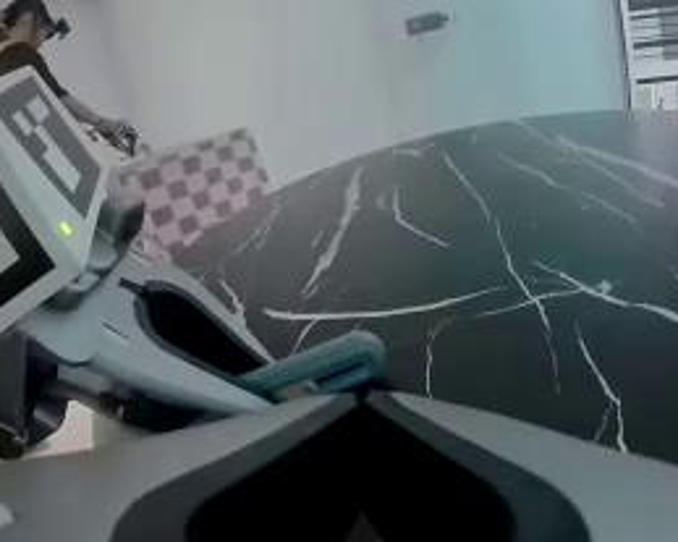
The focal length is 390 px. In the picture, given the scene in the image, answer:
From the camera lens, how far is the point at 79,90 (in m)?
2.308

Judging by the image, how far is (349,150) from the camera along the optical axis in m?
2.016

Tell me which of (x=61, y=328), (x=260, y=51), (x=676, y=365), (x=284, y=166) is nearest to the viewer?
(x=61, y=328)

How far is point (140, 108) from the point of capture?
2545 mm

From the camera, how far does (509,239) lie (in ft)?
1.158

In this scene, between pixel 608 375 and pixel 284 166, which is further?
pixel 284 166

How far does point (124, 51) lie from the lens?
2341mm

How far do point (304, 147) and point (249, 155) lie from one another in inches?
20.26

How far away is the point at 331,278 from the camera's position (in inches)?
15.54

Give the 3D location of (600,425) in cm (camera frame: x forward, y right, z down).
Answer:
(17.4, 12.9, 8.3)

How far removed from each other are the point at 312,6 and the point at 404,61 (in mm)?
549

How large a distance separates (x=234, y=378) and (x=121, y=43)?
305.5 centimetres

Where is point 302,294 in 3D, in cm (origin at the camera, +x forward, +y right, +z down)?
(38.4, -3.5, 2.3)

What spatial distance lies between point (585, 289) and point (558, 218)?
11.9cm

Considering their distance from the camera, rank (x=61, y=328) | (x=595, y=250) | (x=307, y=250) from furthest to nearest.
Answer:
1. (x=307, y=250)
2. (x=595, y=250)
3. (x=61, y=328)

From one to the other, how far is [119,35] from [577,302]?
3.131 m

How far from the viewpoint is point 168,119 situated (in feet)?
8.088

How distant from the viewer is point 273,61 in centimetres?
192.5

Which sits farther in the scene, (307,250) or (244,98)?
(244,98)

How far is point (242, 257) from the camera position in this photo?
505 millimetres

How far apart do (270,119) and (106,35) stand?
5.151ft

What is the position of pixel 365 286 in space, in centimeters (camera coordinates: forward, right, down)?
(36.3, 2.4, 1.5)

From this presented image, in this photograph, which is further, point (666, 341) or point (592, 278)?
point (592, 278)
